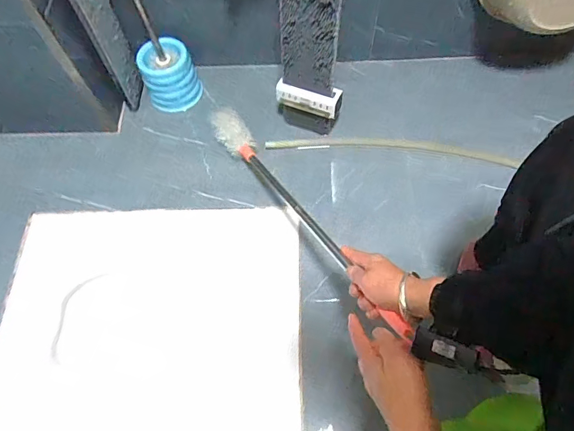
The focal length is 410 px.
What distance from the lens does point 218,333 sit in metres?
0.795

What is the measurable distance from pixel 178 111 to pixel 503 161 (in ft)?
2.418

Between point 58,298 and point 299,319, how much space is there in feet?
1.601

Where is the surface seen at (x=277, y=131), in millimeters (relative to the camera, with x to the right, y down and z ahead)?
(-23, -211, 1032)

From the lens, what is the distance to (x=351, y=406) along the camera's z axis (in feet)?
2.268

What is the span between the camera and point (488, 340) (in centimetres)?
41.2

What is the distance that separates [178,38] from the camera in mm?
909

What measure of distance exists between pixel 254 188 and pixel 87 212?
1.141ft

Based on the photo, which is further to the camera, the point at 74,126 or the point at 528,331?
the point at 74,126

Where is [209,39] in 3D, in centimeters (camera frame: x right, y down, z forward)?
(-16.9, -38.7, 91.0)

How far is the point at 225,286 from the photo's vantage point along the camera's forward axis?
829 mm

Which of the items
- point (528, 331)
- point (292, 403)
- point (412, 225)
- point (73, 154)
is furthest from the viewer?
point (73, 154)

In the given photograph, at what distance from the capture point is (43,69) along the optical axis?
2.600 ft

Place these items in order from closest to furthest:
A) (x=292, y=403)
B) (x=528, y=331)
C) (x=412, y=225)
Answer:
1. (x=528, y=331)
2. (x=292, y=403)
3. (x=412, y=225)

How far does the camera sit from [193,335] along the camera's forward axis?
800 mm

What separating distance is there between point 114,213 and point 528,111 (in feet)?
3.043

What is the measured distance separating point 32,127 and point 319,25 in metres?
0.686

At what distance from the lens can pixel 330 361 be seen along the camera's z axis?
0.721 metres

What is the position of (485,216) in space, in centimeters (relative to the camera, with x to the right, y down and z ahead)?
(39.0, 0.3, 79.0)

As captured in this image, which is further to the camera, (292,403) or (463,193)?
(463,193)

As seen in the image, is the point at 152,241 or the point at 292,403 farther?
the point at 152,241

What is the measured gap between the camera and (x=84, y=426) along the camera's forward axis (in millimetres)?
710

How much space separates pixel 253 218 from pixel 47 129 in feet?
1.712
